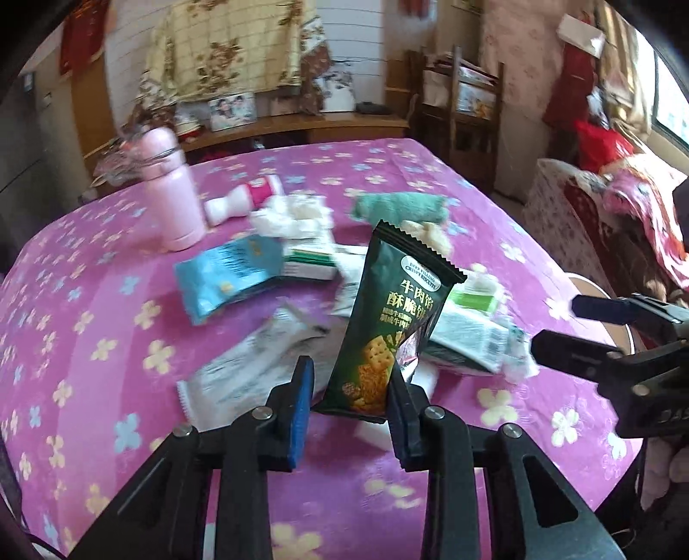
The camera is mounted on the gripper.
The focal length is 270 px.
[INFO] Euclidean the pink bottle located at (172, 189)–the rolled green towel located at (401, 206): 27.5 cm
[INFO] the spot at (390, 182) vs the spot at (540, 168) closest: The spot at (390, 182)
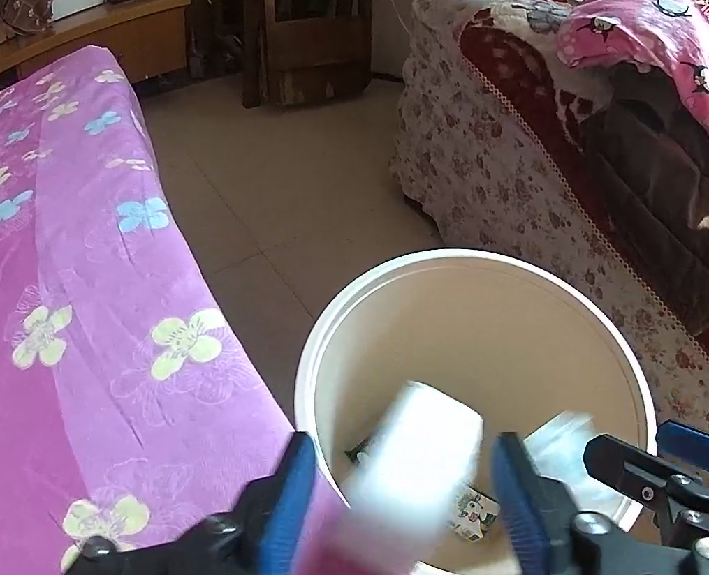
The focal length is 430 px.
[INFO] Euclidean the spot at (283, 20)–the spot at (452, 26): 78.3 cm
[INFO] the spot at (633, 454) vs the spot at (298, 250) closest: The spot at (633, 454)
